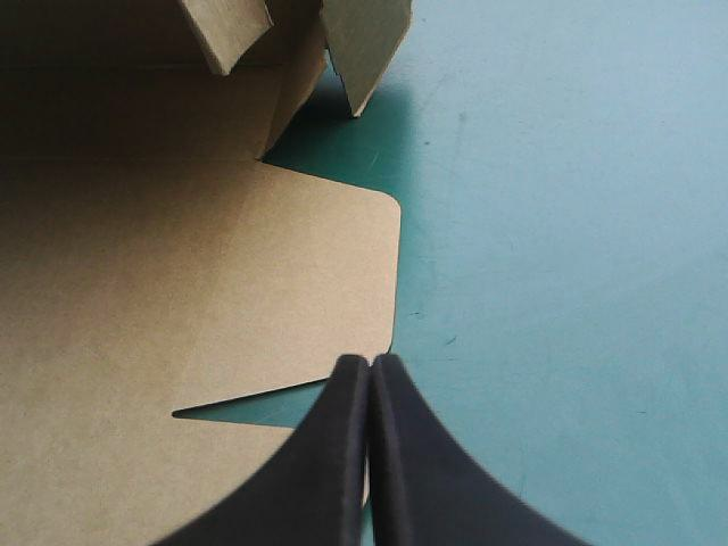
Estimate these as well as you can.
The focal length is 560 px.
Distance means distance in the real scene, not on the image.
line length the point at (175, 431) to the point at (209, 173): 17cm.
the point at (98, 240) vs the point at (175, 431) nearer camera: The point at (175, 431).
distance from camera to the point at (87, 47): 42cm.
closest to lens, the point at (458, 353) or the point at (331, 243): The point at (458, 353).
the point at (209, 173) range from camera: 37cm.
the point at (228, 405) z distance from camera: 26cm.
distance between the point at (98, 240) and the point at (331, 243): 14cm.
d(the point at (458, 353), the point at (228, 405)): 11cm.
